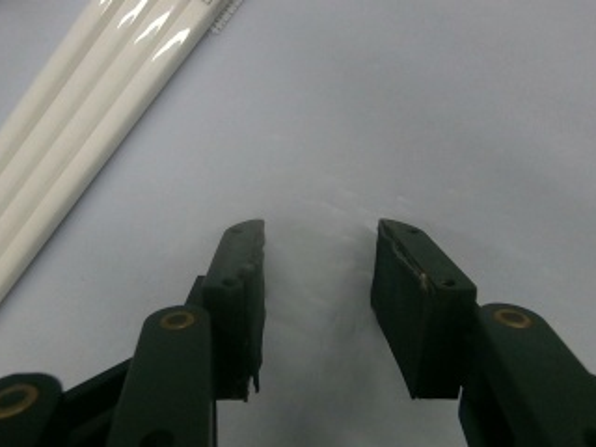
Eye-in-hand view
I want to know how far the blue mat seen at x=466, y=120 is from the camera.
[1] 17.7 cm [2] 11.8 cm
2
Estimate how far from the lens the spot at pixel x=321, y=403 is.
[1] 10.8 cm [2] 45.1 cm [3] 92.1 cm [4] 22.1 cm
1
Quick one: depth of the spot at pixel x=559, y=328?
[1] 11.4 cm [2] 69.3 cm [3] 20.9 cm [4] 38.0 cm
1
